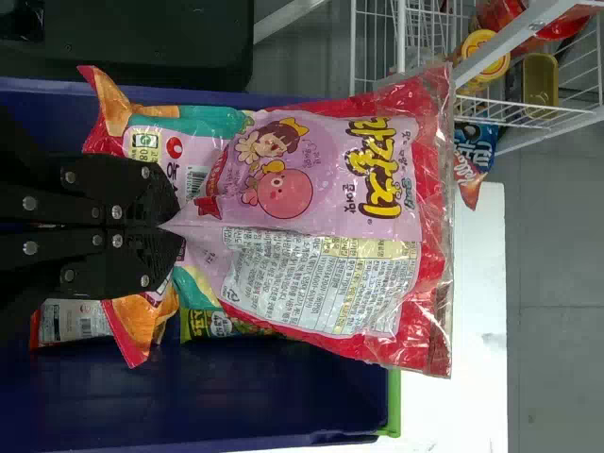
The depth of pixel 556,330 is 1106 mm.
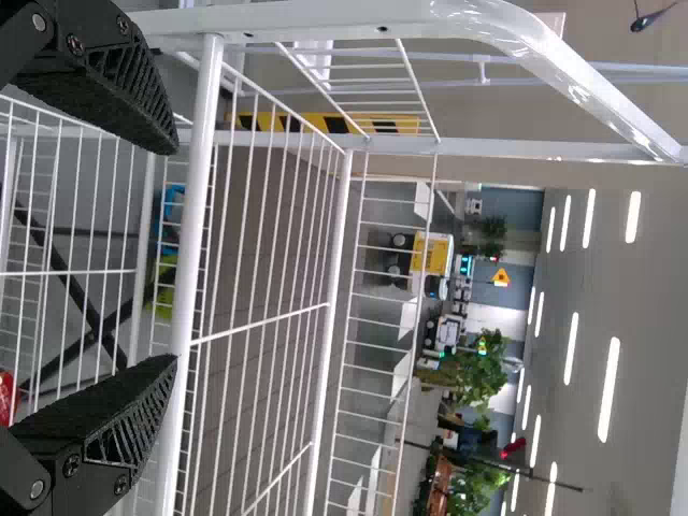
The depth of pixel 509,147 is 418 mm.
